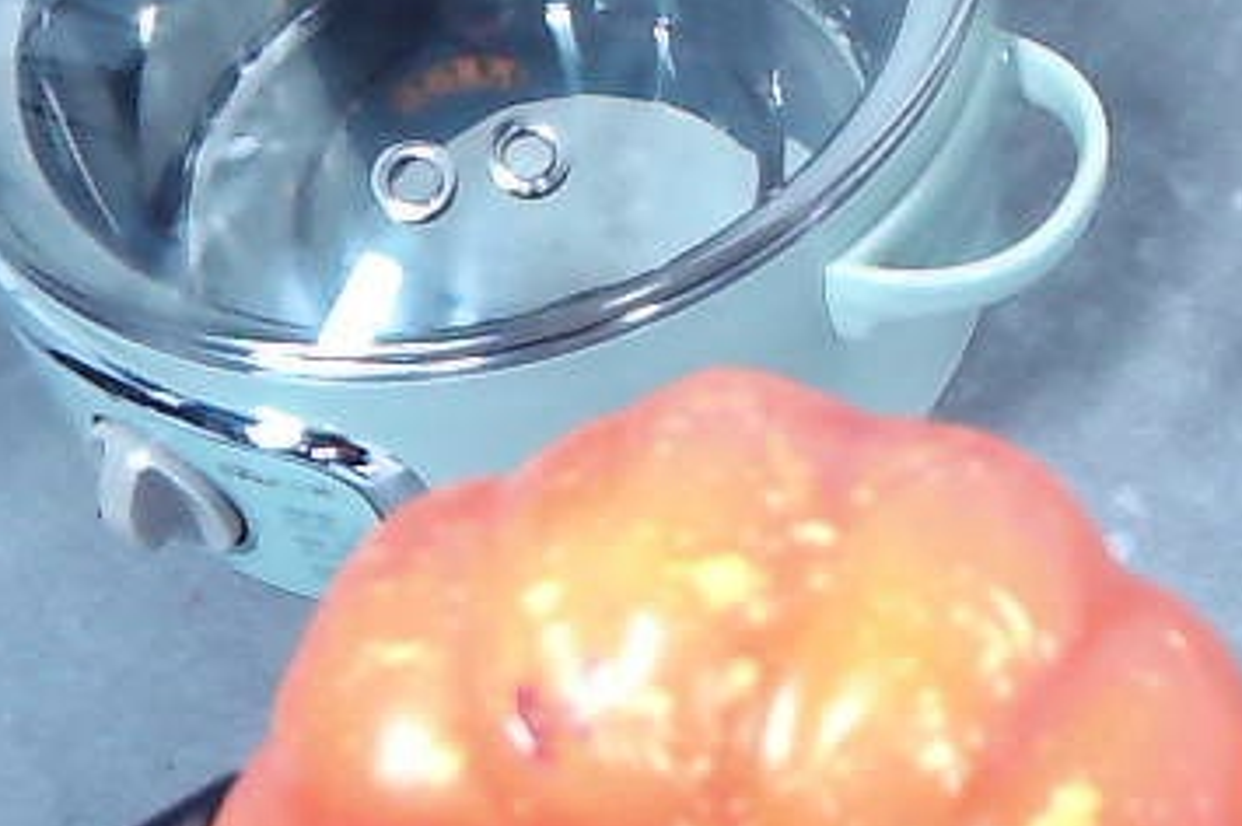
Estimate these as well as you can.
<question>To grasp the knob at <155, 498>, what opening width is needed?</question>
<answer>3.3cm</answer>
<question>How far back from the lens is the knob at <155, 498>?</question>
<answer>34.2cm</answer>
